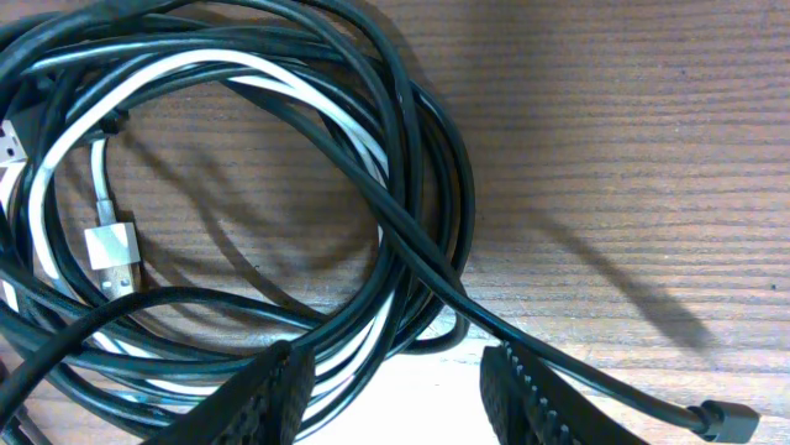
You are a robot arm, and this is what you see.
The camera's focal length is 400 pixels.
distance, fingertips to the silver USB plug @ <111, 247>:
10.2 cm
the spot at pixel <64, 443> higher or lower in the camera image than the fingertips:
lower
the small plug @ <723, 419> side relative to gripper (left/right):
right
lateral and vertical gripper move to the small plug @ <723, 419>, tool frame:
right 10.5 cm / down 4.0 cm
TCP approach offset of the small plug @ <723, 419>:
1.6 cm
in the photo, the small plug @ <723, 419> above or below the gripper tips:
below
